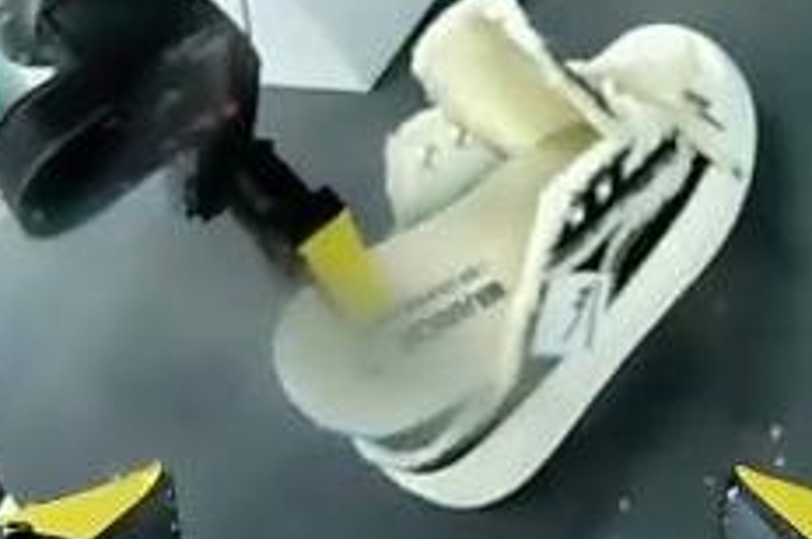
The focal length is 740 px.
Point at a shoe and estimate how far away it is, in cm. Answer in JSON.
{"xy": [565, 197], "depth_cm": 26.0}
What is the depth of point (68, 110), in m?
0.240
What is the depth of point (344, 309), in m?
0.270
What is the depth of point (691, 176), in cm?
31.1
